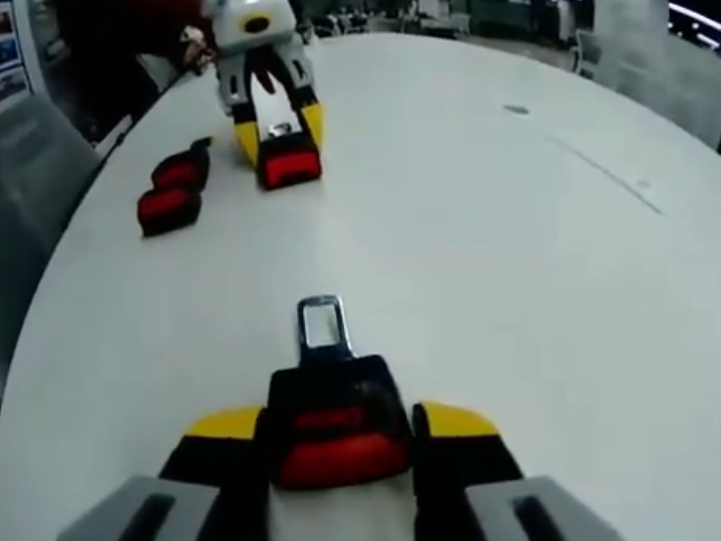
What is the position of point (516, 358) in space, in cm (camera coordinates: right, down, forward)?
(7.7, 4.3, 14.6)

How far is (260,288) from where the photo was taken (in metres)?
0.188

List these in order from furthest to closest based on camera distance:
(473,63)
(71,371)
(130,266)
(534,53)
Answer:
(534,53)
(473,63)
(130,266)
(71,371)

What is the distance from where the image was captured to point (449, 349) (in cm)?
15.4

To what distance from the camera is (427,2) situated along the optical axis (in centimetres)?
439.3

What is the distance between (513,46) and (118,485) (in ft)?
20.306

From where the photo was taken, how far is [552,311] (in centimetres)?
16.4

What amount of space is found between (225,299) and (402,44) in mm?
1144

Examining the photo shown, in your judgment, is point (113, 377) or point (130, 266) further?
point (130, 266)

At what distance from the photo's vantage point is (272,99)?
1.624 feet

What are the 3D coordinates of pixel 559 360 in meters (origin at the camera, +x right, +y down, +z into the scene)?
(0.102, 0.045, 0.142)

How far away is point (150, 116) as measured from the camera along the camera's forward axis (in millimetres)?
576

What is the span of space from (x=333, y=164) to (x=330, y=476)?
0.843ft

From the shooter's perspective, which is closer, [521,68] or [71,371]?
[71,371]

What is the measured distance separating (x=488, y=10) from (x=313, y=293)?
6532 millimetres

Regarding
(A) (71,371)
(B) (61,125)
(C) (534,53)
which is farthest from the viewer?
(C) (534,53)

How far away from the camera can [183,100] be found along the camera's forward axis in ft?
2.048

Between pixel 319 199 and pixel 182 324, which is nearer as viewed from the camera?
pixel 182 324

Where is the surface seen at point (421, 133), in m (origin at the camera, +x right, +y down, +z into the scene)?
(0.069, -0.149, 0.337)

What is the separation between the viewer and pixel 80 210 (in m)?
0.291

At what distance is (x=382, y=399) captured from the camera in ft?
0.367

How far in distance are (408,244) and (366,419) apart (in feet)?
0.415

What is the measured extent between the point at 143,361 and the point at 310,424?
115mm
